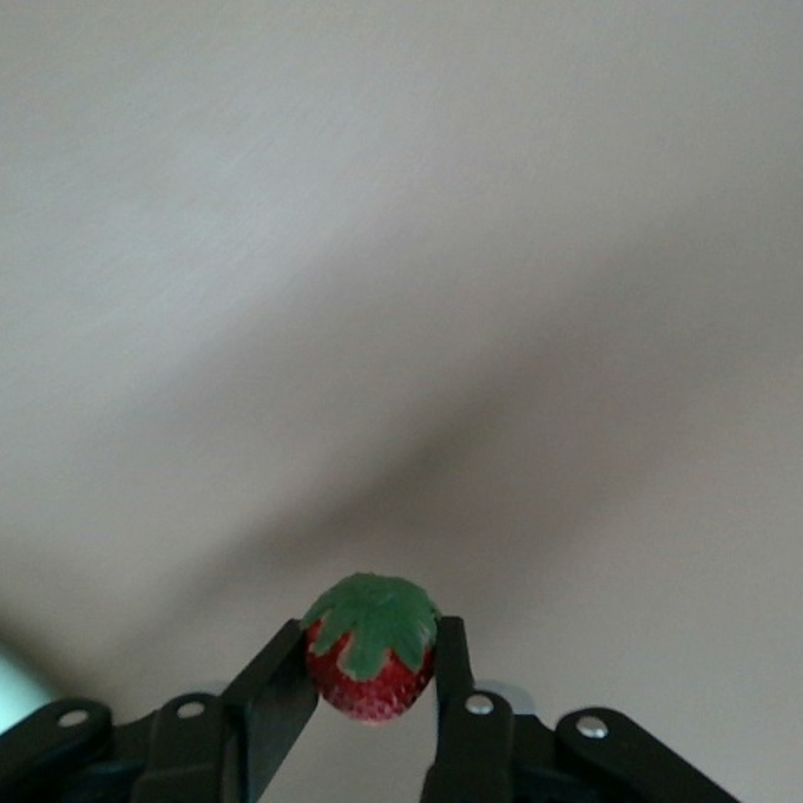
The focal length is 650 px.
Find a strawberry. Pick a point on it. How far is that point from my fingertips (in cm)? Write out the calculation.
Where the fingertips would meet: pixel (367, 654), depth: about 16.4 cm
Strawberry: pixel (372, 626), depth: about 14.1 cm
Ahead = object depth - fingertip depth = 14.1 - 16.4 = -2.3 cm
Right of the fingertips: about 0.2 cm
Down from the fingertips: about -1.5 cm
Total distance = sqrt(ahead^2 + right^2 + down^2) = sqrt((-2.3)^2 + 0.2^2 + (-1.5)^2) = 2.8 cm
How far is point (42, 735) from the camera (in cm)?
10.5
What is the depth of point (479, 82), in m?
0.224
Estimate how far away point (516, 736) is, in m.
0.113
